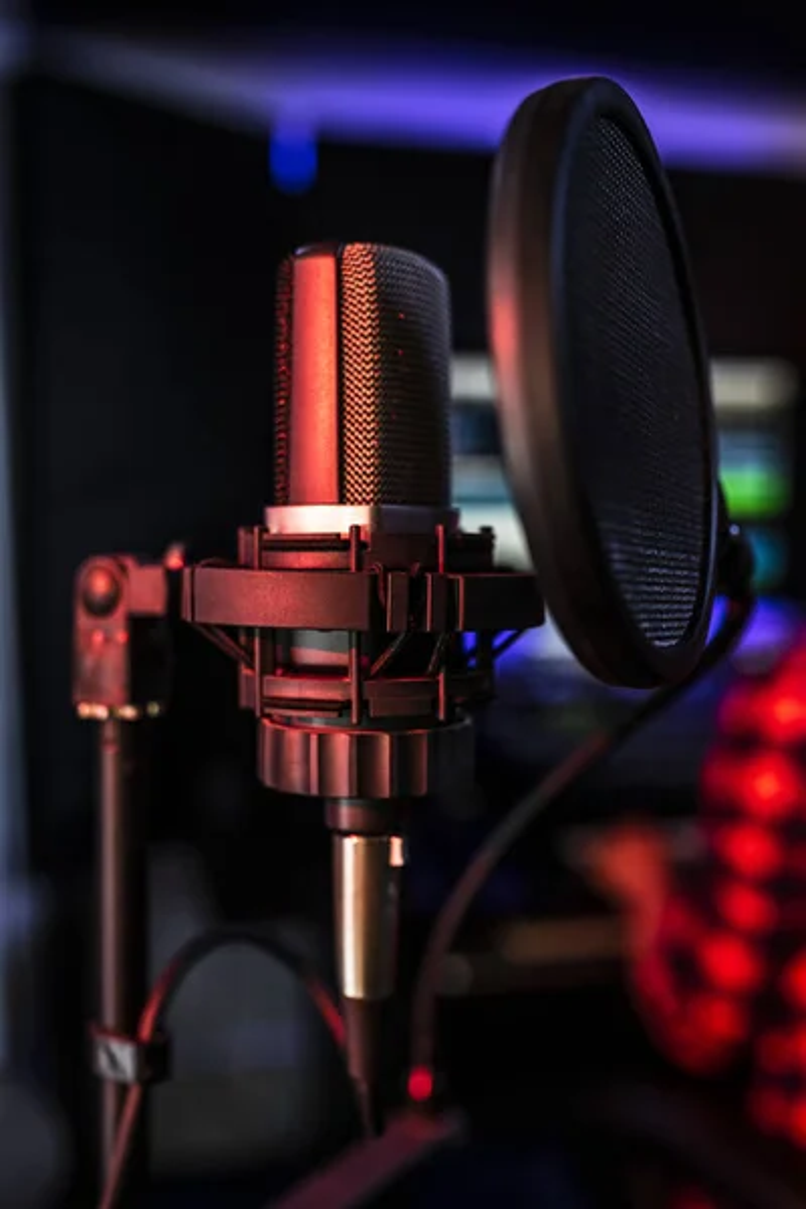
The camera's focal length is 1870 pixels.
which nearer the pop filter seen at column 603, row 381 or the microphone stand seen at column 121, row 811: The pop filter
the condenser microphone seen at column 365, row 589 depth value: 52.1 cm
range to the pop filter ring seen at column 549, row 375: 43.5 cm
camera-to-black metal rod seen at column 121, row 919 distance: 61.6 cm
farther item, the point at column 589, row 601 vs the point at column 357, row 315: The point at column 357, row 315
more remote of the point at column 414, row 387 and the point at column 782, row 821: The point at column 782, row 821
